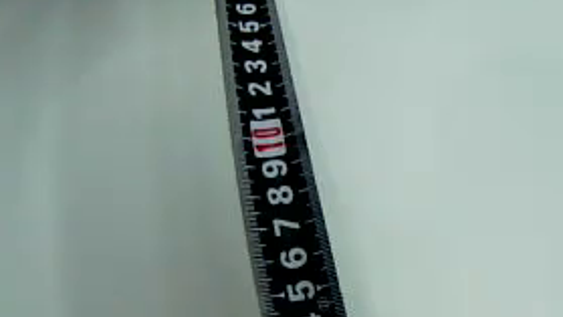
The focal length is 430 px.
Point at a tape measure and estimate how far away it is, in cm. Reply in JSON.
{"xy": [301, 299], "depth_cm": 11.9}
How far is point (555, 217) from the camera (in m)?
0.136
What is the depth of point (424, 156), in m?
0.143
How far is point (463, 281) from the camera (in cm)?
13.3
